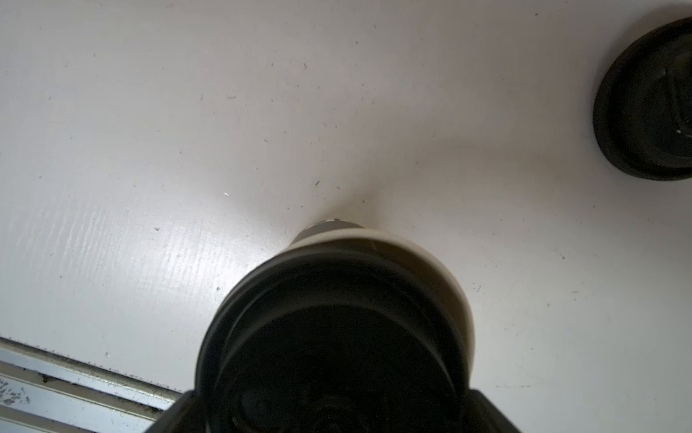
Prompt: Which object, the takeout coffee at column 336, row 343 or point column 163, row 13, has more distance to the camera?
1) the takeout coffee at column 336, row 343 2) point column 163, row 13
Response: 2) point column 163, row 13

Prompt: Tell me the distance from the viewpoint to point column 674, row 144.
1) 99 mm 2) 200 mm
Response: 2) 200 mm

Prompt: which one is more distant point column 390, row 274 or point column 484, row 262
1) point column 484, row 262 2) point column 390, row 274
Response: 1) point column 484, row 262

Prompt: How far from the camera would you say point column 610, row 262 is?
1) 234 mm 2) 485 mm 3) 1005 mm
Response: 1) 234 mm

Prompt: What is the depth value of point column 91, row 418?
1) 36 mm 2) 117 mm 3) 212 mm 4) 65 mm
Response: 3) 212 mm

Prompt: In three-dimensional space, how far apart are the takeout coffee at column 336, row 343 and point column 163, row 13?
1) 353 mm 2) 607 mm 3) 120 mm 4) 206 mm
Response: 4) 206 mm

